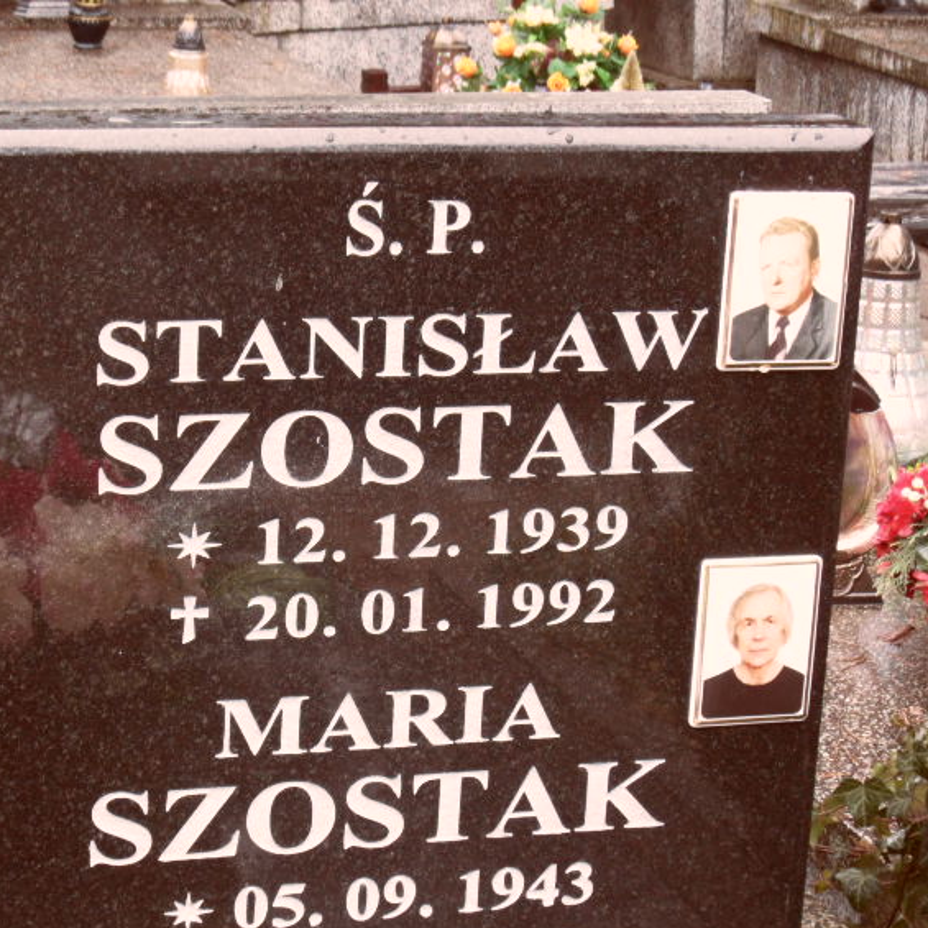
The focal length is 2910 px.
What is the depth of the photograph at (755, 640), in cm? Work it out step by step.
Edges: (755, 557), (755, 723)
Physical size ≈ 11.3 cm
Size in the image = 723 − 557 = 166 px
Distance from the camera = focal length × physical size ÷ size in the image = 2910 × 11.3 ÷ 166 = 198.1 cm
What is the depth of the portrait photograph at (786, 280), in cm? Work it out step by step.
Edges: (786, 192), (786, 368)
Physical size ≈ 11.6 cm
Size in the image = 368 − 192 = 176 px
Distance from the camera = focal length × physical size ÷ size in the image = 2910 × 11.6 ÷ 176 = 191.8 cm
